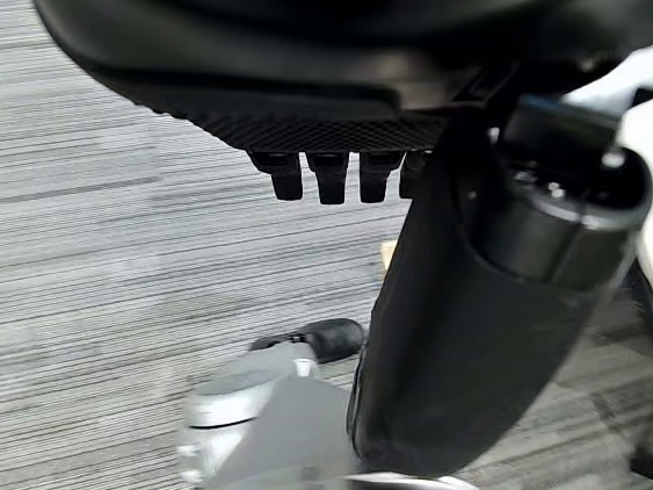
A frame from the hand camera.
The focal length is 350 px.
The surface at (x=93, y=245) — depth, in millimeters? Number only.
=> 611
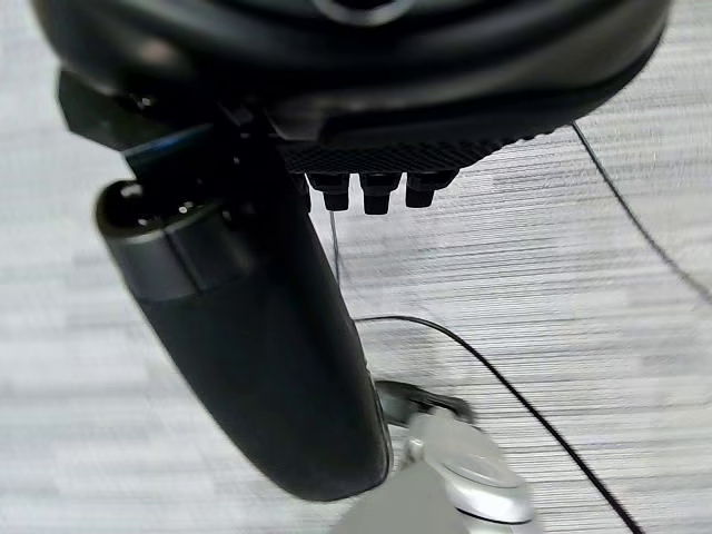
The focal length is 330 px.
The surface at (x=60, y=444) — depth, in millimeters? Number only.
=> 709
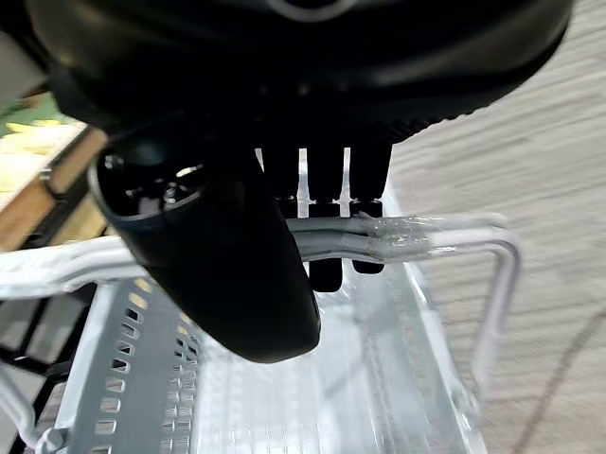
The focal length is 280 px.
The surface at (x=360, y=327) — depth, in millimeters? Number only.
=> 358
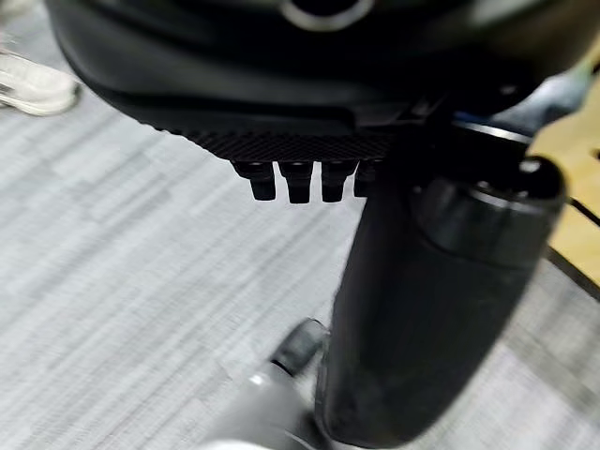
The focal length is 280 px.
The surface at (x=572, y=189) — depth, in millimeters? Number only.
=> 446
